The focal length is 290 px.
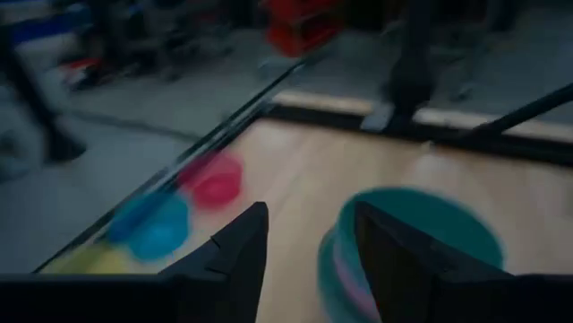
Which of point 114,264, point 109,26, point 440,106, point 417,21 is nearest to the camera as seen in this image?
point 114,264

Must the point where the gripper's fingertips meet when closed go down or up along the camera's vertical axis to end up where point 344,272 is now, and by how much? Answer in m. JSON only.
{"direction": "down", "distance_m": 0.083}

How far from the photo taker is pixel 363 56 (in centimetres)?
368.5

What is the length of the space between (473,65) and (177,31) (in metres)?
3.28

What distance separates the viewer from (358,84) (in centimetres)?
295.0

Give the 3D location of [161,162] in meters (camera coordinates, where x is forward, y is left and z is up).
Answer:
(2.015, 0.886, 0.013)

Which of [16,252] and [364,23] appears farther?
[364,23]

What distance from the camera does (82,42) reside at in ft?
11.35

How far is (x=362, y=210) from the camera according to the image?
0.10m

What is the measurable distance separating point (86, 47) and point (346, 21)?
3.51m

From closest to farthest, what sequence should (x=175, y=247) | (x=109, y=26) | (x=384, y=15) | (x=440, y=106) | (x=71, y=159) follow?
1. (x=175, y=247)
2. (x=71, y=159)
3. (x=440, y=106)
4. (x=109, y=26)
5. (x=384, y=15)

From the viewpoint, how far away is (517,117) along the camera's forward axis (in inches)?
21.72

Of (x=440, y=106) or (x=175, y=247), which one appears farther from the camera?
(x=440, y=106)

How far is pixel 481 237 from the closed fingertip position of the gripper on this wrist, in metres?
0.26

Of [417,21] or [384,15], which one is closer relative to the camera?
[417,21]

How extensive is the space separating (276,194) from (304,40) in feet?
9.77

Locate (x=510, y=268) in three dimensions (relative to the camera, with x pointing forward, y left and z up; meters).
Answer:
(0.381, -0.295, -0.138)

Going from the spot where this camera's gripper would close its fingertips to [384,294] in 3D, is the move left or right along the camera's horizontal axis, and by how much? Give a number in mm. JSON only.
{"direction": "right", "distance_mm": 18}

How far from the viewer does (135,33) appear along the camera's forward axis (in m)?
3.50

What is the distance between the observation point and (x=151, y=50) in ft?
11.22

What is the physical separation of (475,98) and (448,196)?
248.9cm

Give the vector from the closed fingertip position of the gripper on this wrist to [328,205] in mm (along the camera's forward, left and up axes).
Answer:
(395, -58, -51)

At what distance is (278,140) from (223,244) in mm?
631

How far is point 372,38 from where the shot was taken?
14.572ft

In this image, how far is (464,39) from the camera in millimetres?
3176

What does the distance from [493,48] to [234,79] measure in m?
3.26

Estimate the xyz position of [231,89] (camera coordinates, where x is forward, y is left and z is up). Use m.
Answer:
(3.082, 0.609, 0.801)
